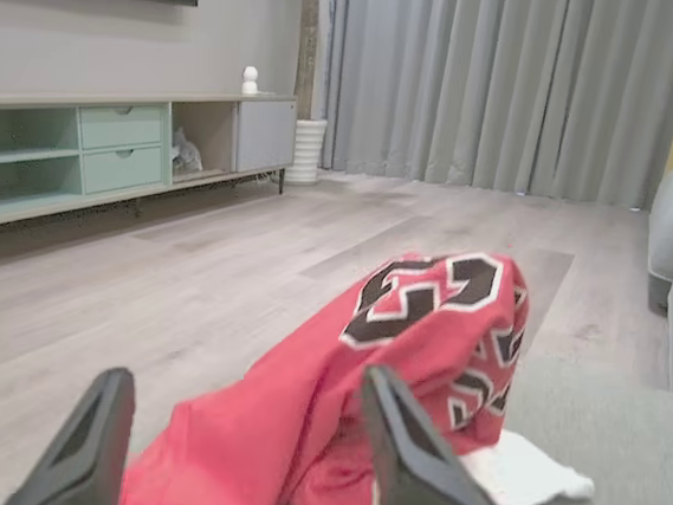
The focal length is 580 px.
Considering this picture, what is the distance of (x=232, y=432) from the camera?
0.29m

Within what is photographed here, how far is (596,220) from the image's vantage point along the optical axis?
10.252 feet

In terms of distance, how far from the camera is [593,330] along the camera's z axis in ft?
5.35

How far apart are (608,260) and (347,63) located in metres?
2.32

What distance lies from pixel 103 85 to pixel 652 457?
2476 mm

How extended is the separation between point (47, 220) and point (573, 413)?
233.2cm

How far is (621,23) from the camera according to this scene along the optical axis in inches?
135.33

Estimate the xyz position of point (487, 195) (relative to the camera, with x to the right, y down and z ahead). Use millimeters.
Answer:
(849, -307, 3562)

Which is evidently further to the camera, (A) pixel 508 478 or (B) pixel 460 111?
(B) pixel 460 111

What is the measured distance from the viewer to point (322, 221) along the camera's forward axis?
8.592ft

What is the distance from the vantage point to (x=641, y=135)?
11.428 feet

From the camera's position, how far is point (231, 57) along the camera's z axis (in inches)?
123.85

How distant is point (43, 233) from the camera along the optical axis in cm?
212.1

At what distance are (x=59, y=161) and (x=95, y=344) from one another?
977 mm

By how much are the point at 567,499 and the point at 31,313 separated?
55.73 inches

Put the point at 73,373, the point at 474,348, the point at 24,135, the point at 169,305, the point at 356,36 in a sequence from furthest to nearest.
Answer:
the point at 356,36 → the point at 24,135 → the point at 169,305 → the point at 73,373 → the point at 474,348

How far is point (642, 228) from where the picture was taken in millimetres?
2954

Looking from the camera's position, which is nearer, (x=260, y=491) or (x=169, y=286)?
(x=260, y=491)

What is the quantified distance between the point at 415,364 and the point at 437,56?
149.85 inches

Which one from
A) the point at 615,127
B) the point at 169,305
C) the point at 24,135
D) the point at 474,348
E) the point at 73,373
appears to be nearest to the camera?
the point at 474,348

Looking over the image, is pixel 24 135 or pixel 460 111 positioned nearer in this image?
pixel 24 135

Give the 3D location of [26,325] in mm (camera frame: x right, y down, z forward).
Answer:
(-761, 174, 1325)

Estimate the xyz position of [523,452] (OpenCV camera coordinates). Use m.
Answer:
(0.110, 0.119, 0.348)
